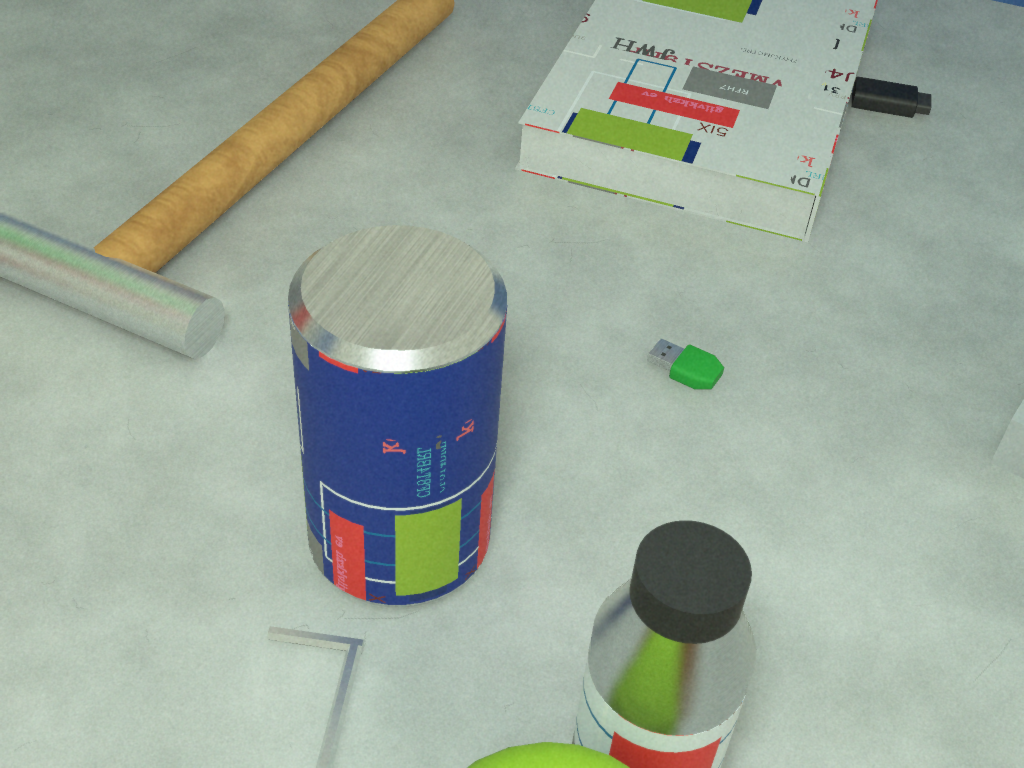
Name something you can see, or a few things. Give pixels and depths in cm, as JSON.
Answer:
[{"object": "can", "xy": [398, 409], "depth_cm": 37.6}, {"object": "USB stick", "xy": [687, 364], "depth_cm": 53.5}]

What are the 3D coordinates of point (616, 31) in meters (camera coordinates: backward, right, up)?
(-0.688, 0.056, 0.189)

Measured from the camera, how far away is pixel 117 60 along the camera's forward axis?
690 mm

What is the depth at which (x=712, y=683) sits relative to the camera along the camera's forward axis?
13.24 inches

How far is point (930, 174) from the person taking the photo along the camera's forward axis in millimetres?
658

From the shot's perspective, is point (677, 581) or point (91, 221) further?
point (91, 221)

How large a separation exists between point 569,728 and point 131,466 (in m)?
0.195

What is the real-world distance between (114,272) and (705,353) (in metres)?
0.247

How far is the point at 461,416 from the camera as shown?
388 millimetres

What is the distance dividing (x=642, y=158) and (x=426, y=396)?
278 mm

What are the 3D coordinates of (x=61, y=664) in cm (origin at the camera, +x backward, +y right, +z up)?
(-42.5, -14.9, -9.3)

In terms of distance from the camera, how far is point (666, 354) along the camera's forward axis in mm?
541

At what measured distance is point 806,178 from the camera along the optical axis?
1.972 ft

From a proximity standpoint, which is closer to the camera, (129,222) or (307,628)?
(307,628)

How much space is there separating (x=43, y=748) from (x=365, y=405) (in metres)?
0.153

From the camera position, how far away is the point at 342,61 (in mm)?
655

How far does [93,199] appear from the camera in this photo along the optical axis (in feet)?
1.978

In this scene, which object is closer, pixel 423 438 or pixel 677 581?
pixel 677 581
